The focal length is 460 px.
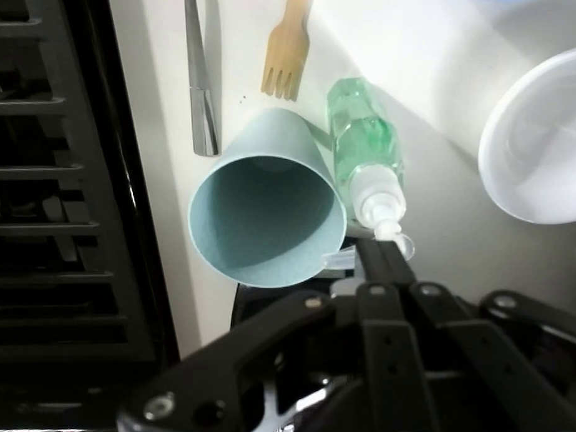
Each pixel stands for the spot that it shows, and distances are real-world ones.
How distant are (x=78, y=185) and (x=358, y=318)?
35.0 cm

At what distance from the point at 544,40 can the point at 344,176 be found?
0.195 m

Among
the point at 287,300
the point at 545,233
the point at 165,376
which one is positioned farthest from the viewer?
the point at 545,233

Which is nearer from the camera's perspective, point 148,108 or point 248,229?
point 248,229

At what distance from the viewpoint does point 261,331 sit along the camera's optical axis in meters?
0.107

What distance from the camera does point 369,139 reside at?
0.252m

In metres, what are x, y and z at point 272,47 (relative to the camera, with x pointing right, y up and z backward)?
(-0.011, 0.122, -0.331)

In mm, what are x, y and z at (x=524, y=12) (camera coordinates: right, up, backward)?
(164, 141, -316)

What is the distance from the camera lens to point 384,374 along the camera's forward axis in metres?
0.086

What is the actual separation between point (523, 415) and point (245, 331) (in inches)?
2.33

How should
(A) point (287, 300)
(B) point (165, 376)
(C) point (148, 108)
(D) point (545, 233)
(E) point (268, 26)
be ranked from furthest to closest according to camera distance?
(D) point (545, 233) → (C) point (148, 108) → (E) point (268, 26) → (A) point (287, 300) → (B) point (165, 376)

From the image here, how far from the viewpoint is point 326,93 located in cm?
34.9

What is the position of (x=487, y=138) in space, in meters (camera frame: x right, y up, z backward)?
(0.144, 0.056, -0.328)

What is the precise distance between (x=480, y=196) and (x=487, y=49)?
12.4 centimetres

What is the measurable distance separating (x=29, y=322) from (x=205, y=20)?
0.326 metres

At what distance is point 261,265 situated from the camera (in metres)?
0.291

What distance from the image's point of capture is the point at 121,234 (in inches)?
15.01

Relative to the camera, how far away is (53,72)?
1.030ft

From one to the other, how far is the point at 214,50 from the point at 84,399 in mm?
400

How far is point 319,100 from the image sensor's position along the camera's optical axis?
35.3 cm

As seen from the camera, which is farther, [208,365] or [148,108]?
[148,108]

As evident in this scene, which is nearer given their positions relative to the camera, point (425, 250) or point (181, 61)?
point (181, 61)

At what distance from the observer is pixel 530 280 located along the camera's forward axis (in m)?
0.439
